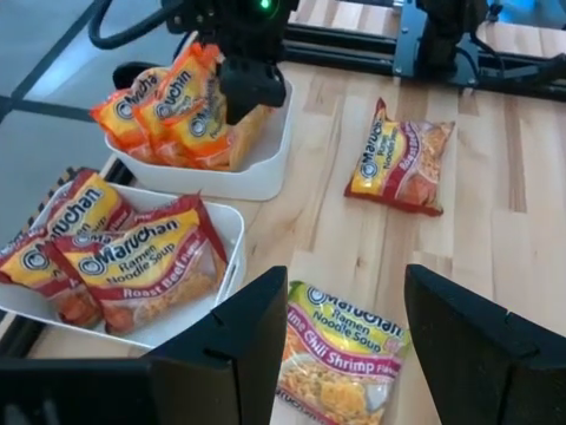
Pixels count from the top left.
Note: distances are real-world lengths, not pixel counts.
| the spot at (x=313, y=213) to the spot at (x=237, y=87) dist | 18.8 cm |
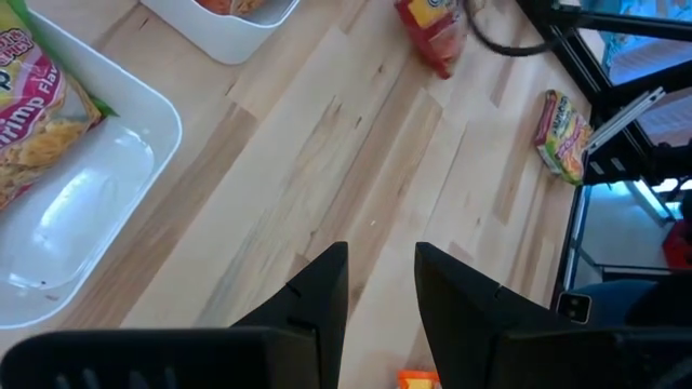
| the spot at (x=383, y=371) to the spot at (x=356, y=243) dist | 13.3 cm |
